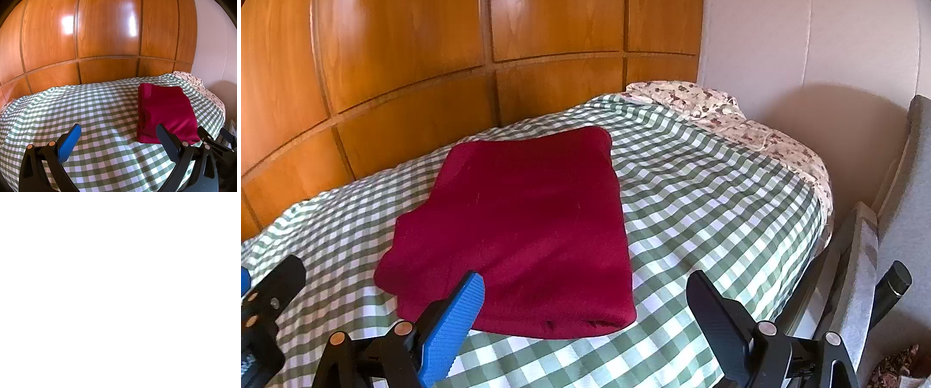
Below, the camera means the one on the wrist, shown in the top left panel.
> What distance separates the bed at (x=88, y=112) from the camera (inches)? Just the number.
12.0
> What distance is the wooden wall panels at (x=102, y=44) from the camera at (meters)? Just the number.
0.462
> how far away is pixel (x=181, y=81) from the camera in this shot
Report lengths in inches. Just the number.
21.7
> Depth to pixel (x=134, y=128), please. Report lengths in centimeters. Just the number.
25.4
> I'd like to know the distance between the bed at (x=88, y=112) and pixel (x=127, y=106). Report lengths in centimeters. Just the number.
14.5
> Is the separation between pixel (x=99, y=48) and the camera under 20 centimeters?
no
